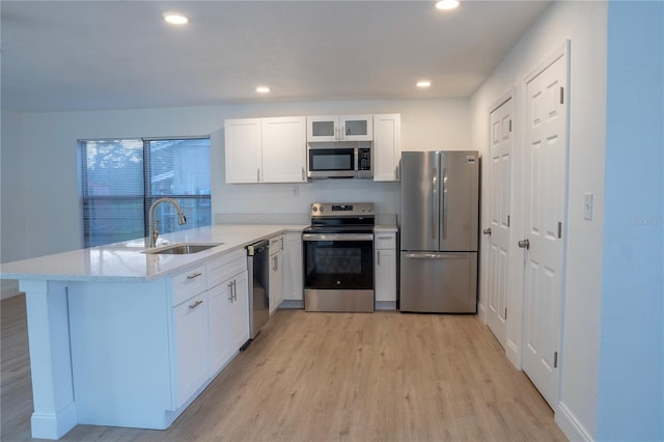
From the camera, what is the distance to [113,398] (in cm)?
224

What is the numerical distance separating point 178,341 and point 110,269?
51cm

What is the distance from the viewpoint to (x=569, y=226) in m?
2.09

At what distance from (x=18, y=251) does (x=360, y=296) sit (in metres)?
4.38

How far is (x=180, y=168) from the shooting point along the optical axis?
17.0 feet

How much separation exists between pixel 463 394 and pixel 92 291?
2.24 m

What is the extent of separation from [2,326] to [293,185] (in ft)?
10.5

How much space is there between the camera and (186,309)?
89.8 inches

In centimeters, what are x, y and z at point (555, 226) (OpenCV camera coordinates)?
(123, 3, 226)

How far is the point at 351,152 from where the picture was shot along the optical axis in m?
4.45

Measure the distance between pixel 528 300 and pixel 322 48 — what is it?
7.45 ft

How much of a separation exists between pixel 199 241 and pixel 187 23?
5.19 feet

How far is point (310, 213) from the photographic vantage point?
4.82 m

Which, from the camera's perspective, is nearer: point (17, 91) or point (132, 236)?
point (17, 91)

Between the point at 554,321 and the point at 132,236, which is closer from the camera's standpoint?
the point at 554,321

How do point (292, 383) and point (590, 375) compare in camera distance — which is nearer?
point (590, 375)

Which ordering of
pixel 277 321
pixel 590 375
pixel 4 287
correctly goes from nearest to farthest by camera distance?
pixel 590 375
pixel 277 321
pixel 4 287

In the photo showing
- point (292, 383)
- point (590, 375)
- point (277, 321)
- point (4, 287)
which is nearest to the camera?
point (590, 375)

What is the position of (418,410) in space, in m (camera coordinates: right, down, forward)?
(0.50, 1.10, 2.38)

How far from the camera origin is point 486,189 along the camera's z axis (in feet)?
12.8

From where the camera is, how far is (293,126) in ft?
15.0

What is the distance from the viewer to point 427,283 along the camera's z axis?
4.23m

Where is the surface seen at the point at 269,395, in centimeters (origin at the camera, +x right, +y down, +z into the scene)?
(-39, 109, 257)
